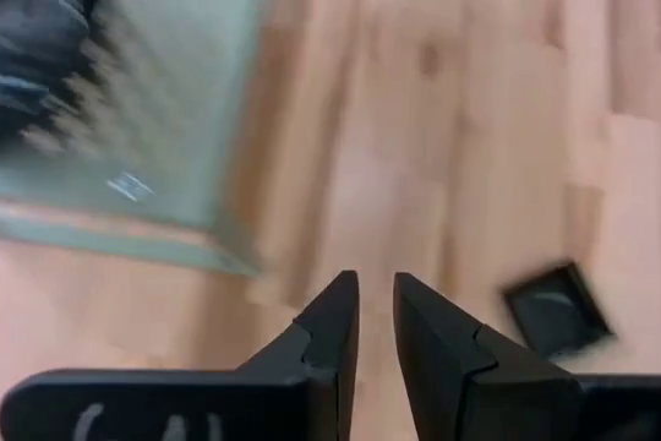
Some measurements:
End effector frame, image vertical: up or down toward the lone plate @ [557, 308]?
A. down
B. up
A. down
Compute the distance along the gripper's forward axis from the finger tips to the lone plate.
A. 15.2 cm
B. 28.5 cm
A. 15.2 cm
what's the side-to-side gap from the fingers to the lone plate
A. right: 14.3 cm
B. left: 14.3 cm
A. right: 14.3 cm
